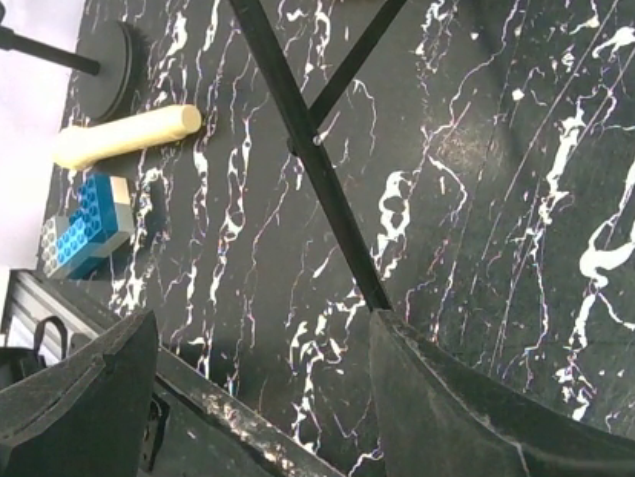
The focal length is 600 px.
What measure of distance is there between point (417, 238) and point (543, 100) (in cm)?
10.5

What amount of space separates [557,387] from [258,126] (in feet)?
0.967

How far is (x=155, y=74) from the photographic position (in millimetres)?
604

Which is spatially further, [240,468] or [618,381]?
[240,468]

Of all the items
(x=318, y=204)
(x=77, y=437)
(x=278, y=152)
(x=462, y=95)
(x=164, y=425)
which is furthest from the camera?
(x=164, y=425)

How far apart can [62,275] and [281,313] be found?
32.4 centimetres

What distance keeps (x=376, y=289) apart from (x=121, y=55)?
0.429m

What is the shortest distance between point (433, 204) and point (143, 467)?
0.376 m

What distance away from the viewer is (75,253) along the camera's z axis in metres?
0.607

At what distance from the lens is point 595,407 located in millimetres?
300

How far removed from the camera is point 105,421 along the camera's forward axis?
10.2cm

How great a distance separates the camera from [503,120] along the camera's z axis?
346 mm

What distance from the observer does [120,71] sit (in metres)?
0.621

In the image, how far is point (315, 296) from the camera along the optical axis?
429 millimetres

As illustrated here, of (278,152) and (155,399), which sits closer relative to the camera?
(278,152)

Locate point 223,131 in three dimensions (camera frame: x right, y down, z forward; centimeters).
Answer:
(-8.2, -9.3, 51.9)

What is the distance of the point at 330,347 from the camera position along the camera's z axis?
1.363 feet

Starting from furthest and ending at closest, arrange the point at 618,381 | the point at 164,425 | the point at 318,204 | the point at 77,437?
1. the point at 164,425
2. the point at 318,204
3. the point at 618,381
4. the point at 77,437

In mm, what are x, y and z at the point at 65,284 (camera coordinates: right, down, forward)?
(-307, 56, 708)

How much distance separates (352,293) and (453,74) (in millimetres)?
152

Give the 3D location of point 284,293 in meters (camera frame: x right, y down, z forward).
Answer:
(-0.025, 0.041, 0.450)

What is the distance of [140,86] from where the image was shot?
0.621 meters

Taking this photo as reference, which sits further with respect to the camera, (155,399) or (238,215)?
(155,399)
